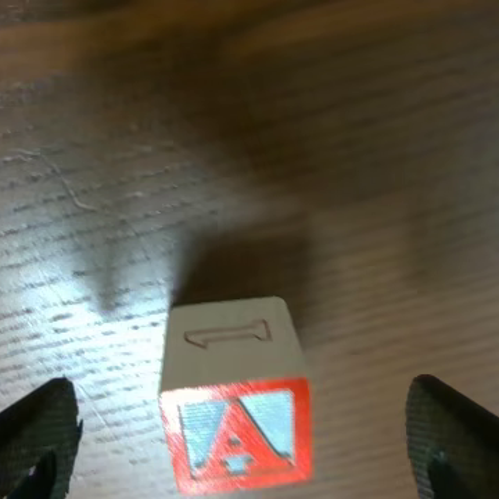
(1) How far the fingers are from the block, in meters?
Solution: About 0.012 meters straight-line.
